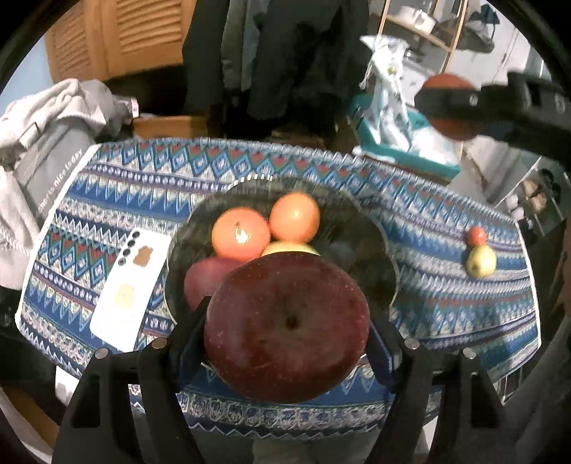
Find a dark bowl and give the pixel. Answer "absent" if you can't see it.
x=371, y=228
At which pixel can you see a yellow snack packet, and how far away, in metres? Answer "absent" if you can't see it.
absent
is there a patterned tablecloth here
Write 1 for yes and 0 for no.
1
Where in the image can you see a big dark red apple? Answer "absent" if you can't see it.
x=287, y=323
